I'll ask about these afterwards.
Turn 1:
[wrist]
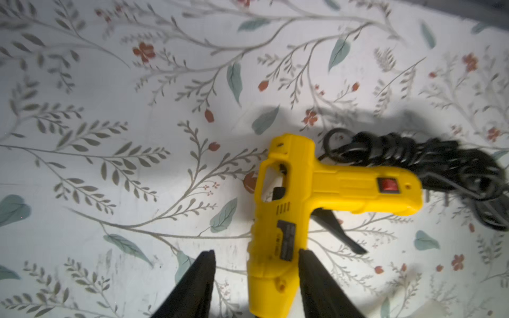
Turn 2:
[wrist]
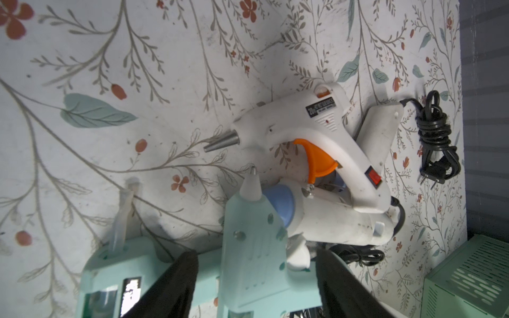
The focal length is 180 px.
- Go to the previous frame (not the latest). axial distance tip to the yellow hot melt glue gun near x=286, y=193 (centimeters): 3.5
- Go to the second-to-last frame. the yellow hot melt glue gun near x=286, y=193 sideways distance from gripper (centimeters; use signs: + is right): +2.2
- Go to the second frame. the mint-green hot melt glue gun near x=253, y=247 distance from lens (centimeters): 9.4
